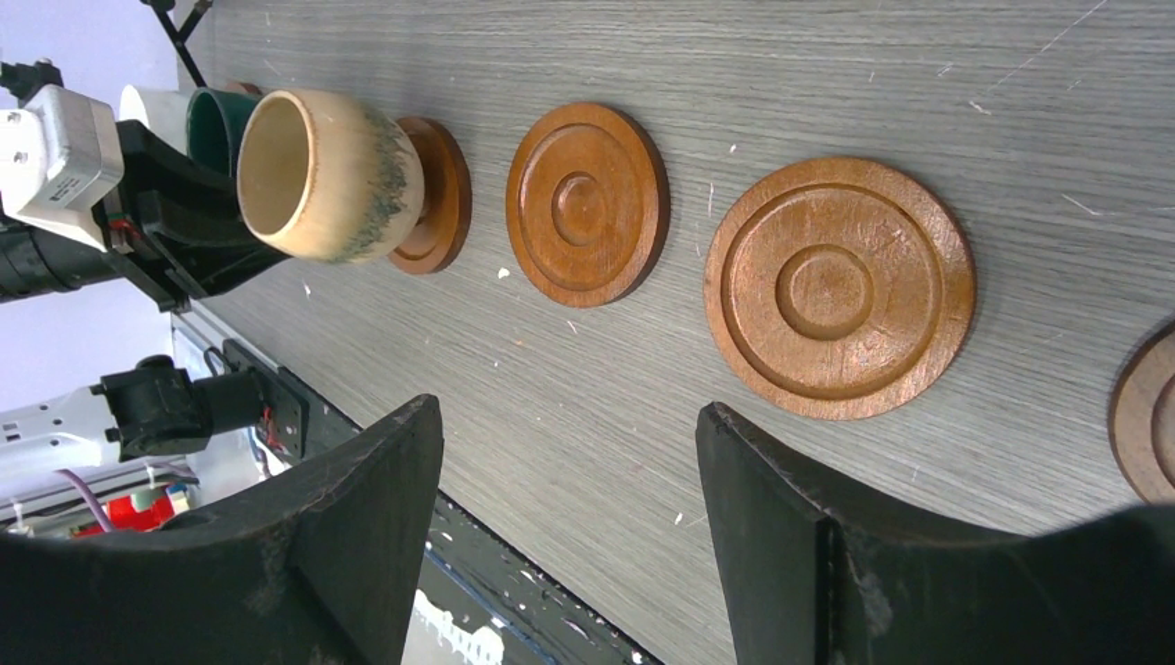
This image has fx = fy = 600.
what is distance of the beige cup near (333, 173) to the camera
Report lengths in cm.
The beige cup near (333, 173) sits about 33.2 centimeters away.
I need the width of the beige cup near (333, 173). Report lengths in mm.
Close to 115 millimeters.
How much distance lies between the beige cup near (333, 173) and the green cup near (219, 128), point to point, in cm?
roughly 22.3 centimeters
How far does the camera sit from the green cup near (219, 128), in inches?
The camera is 18.7 inches from the green cup near (219, 128).
